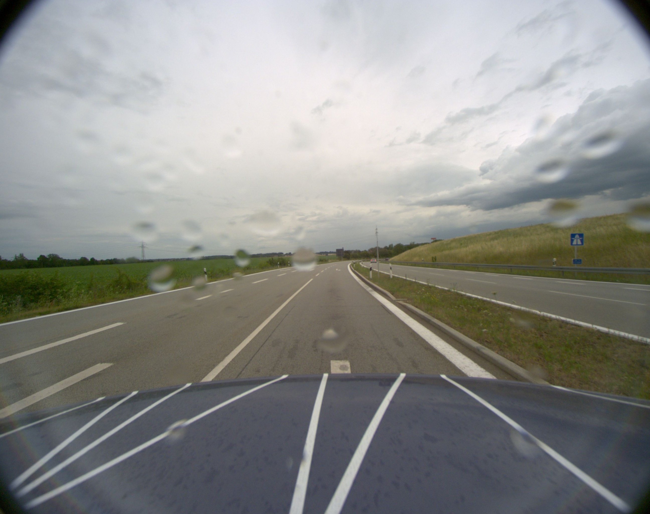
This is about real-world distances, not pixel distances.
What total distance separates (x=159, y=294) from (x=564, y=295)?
1844 centimetres

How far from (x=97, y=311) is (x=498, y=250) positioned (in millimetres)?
37333

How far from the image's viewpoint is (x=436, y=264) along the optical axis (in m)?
31.4

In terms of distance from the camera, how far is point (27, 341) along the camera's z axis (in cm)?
509

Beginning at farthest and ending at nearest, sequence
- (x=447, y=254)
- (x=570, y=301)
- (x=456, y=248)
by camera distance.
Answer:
(x=456, y=248), (x=447, y=254), (x=570, y=301)

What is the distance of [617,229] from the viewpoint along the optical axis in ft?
80.3

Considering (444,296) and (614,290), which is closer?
(444,296)

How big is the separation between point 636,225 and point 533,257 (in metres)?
11.5

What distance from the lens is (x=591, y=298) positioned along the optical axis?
835cm

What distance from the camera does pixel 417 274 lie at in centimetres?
2032

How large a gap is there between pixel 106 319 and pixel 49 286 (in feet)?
22.2

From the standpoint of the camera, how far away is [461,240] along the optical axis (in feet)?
173

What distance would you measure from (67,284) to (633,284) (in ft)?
91.4

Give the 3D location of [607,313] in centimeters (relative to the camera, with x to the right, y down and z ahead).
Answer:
(746, 143, 605)

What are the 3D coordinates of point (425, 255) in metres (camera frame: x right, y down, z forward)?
(20.45, -0.75, 46.90)

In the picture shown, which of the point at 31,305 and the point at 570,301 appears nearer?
the point at 570,301

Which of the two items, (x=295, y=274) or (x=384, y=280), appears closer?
(x=384, y=280)

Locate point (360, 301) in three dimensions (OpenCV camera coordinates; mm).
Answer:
(1277, 1571, 8591)

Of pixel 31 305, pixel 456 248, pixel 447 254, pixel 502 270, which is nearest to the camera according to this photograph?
pixel 31 305

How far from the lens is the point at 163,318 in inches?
258

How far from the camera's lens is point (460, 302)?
762 cm

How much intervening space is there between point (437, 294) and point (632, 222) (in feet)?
113

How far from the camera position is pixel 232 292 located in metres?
11.3
